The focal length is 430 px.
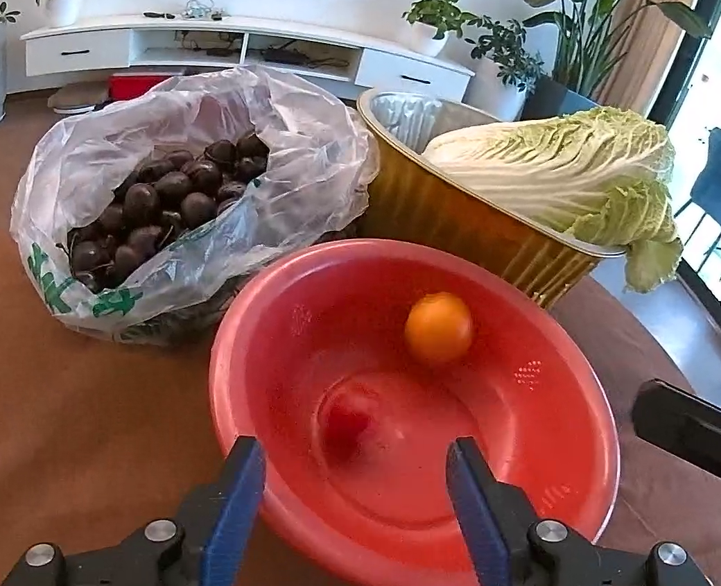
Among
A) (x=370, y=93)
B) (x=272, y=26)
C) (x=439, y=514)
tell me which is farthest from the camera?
(x=272, y=26)

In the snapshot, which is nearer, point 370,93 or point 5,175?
point 370,93

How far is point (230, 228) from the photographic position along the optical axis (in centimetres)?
20.5

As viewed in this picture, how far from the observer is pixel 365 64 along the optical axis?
1.71 m

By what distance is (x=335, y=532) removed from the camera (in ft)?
0.39

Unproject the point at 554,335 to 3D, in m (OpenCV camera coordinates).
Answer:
(0.113, 0.023, 0.229)

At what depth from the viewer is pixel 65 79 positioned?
5.179 ft

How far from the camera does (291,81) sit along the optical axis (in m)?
0.30

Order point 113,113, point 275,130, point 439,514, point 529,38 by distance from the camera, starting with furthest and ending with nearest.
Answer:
point 529,38, point 275,130, point 113,113, point 439,514

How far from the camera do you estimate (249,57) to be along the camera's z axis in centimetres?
167.2

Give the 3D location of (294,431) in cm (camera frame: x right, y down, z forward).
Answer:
(-3.1, 6.5, 19.2)

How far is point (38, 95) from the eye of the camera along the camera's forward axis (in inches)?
63.58

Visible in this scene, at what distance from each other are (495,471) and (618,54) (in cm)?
260.3

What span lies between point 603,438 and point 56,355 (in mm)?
293

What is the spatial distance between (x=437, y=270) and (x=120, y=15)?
7.043 ft

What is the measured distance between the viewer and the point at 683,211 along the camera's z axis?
217.0cm

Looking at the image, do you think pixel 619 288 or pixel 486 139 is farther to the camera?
pixel 619 288

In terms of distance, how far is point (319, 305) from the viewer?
0.22m

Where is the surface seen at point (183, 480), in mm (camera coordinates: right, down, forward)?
(-80, 83, 168)

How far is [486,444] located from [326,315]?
0.12 m

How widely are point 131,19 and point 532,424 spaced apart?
209.0cm

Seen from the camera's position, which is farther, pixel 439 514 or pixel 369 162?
pixel 369 162

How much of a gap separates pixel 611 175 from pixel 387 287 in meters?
0.17
